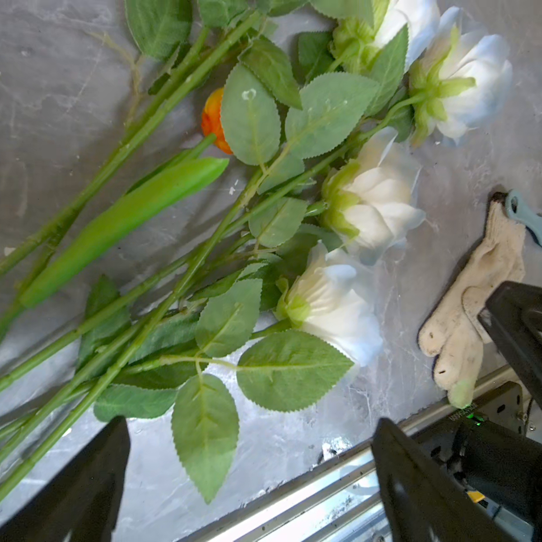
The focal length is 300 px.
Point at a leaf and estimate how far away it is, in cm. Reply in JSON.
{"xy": [205, 432], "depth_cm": 15.1}
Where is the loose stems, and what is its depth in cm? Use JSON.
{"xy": [35, 237], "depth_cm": 15.0}
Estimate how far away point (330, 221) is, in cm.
21.0
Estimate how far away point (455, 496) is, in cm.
6.2
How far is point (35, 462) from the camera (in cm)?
15.2
